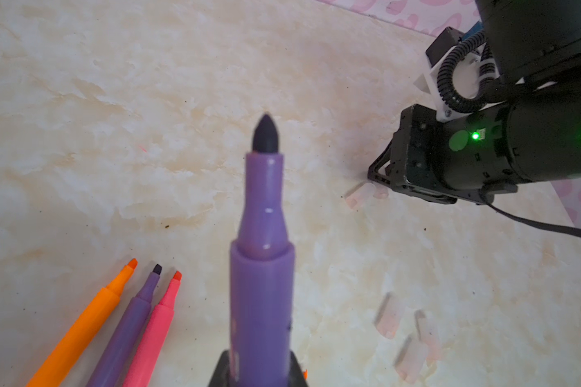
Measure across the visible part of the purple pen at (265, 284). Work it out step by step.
Actual size ≈ 1.3 cm
Edge pixels: (230, 284), (292, 285)
Apparent size = sqrt((292 - 230)^2 + (285 - 284)^2) = 62 px
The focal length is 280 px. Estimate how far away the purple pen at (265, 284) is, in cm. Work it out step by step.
Depth = focal length * actual size / apparent size = 280 * 1.3 / 62 = 5.9 cm
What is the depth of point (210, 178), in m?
0.261
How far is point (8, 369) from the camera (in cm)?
16.6
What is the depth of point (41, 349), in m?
0.175
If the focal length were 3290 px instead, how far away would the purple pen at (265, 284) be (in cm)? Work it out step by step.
Depth = focal length * actual size / apparent size = 3290 * 1.3 / 62 = 69.0 cm
